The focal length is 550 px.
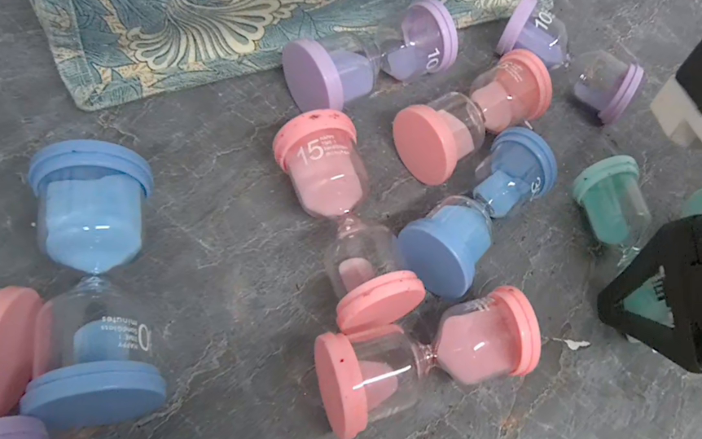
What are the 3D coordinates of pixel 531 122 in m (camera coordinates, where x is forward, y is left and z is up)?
(0.368, -0.128, 0.064)

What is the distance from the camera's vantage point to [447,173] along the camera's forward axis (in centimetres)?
30.4

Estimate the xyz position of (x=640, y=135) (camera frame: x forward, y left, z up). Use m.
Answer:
(0.384, -0.222, 0.061)

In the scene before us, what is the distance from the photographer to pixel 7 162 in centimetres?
29.1

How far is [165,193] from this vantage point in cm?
29.6

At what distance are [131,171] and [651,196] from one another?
318mm

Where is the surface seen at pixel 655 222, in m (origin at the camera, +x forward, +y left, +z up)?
(0.346, -0.214, -0.002)

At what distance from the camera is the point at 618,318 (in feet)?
0.927

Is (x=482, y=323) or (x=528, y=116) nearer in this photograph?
(x=482, y=323)

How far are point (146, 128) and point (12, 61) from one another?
0.221ft

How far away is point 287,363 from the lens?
0.867 feet

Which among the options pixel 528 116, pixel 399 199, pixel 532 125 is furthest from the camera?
pixel 532 125

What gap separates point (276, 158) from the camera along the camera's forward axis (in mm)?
293

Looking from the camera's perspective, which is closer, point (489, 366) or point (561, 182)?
point (489, 366)

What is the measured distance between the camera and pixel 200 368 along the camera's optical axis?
0.258 m

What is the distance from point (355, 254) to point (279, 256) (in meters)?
0.043

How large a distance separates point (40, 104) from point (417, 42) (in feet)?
0.643

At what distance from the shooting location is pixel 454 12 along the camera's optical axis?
14.77 inches

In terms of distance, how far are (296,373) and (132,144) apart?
0.447 feet

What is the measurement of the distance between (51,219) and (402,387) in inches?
6.06

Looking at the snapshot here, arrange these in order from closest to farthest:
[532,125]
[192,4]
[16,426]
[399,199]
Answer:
[16,426] < [192,4] < [399,199] < [532,125]

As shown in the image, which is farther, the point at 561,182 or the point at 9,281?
the point at 561,182

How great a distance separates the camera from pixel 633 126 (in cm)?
38.8
